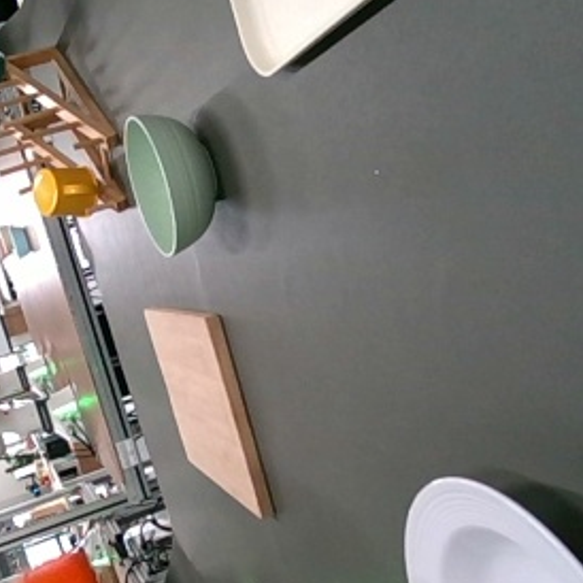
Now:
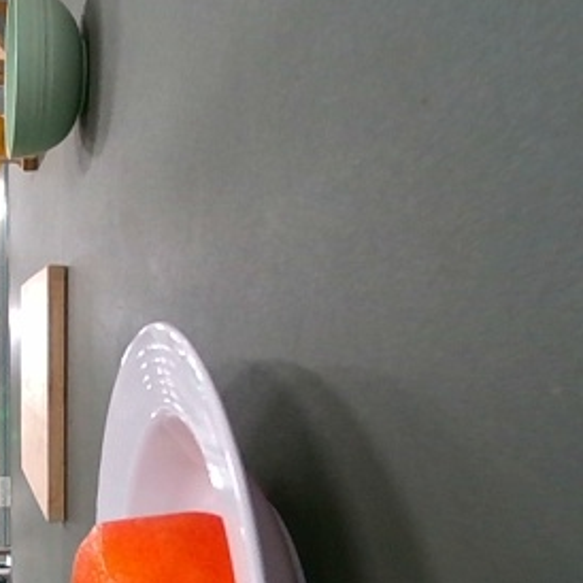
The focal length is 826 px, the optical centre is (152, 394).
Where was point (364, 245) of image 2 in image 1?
out of view
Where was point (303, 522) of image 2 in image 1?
out of view
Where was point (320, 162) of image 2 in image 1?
[582, 390]
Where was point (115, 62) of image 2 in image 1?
[274, 195]
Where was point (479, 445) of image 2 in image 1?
out of view
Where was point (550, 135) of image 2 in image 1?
out of view
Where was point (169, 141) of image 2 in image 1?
[379, 292]
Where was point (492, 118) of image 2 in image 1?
out of view
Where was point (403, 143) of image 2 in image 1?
out of view
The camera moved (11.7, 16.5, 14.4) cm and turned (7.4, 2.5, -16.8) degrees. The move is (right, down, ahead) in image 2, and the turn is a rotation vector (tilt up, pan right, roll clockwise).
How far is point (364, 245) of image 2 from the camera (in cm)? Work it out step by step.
In image 1: out of view, so can't triangulate
Depth by eye ≈ 20.5 cm
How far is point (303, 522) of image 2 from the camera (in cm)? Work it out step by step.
In image 1: out of view, so can't triangulate
Depth by eye ≈ 24.3 cm
